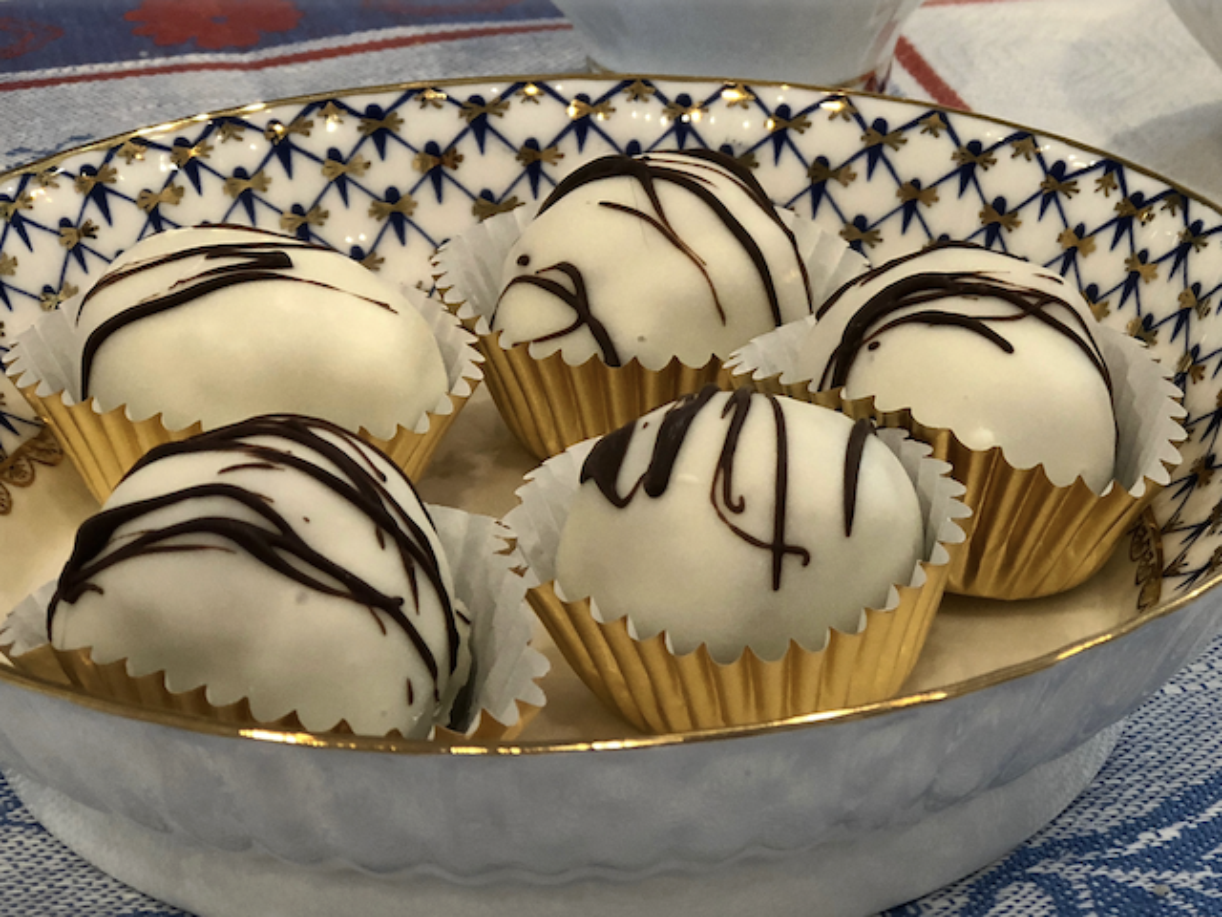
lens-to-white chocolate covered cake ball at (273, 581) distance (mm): 189
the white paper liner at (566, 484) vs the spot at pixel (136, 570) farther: white paper liner at (566, 484)
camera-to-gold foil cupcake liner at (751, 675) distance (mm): 194
